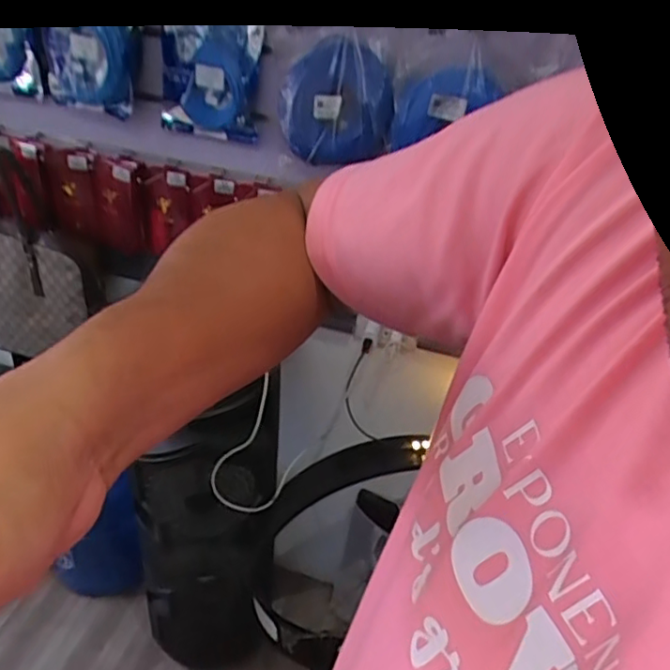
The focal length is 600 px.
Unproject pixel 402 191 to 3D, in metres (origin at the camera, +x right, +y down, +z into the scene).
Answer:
(0.035, -0.076, 0.316)

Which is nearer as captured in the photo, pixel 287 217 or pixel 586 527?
pixel 586 527

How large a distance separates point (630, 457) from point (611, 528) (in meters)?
0.023

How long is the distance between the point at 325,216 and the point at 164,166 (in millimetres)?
760

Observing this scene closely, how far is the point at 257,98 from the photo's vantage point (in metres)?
0.987

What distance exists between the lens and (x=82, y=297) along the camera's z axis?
1.074 metres

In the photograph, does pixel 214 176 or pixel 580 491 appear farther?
pixel 214 176

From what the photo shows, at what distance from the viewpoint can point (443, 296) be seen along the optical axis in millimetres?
309

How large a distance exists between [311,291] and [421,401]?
0.939 m

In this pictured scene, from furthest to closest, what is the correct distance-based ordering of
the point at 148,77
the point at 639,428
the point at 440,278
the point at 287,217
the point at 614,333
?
1. the point at 148,77
2. the point at 287,217
3. the point at 440,278
4. the point at 614,333
5. the point at 639,428

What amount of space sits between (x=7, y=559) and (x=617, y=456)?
0.590 feet

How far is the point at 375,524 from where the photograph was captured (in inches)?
50.92

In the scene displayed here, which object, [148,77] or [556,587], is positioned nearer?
[556,587]

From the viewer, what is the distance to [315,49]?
85.9cm

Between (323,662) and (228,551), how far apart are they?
12.71 inches

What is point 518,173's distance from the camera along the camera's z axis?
10.31 inches

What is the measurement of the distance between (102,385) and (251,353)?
12.2 cm

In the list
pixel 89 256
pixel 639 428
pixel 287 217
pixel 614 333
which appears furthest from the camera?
pixel 89 256

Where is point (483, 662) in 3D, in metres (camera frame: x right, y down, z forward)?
(0.054, 0.120, 0.218)

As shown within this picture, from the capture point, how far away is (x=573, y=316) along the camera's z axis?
22.9 centimetres

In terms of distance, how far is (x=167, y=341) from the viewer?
245 millimetres

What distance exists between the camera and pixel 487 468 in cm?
24.0

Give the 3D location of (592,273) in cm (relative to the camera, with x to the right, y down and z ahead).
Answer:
(9.8, -2.3, 22.7)
